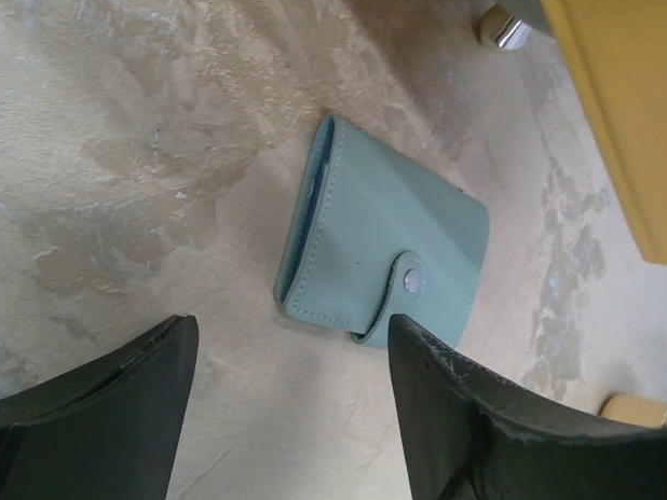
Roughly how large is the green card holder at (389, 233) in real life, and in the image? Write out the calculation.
Actual size: about 8.0 cm
Opposite edges: (358, 341), (410, 160)
Size in the image = sqrt((410 - 358)^2 + (341 - 160)^2) = 188 px
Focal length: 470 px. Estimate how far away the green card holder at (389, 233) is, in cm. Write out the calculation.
Depth = focal length * actual size / size in the image = 470 * 8.0 / 188 = 20.0 cm
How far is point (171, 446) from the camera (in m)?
0.12
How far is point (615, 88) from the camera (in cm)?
10.2
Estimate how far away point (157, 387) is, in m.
0.11
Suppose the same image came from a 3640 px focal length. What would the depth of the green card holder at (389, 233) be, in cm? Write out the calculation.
Depth = focal length * actual size / size in the image = 3640 * 8.0 / 188 = 154.9 cm
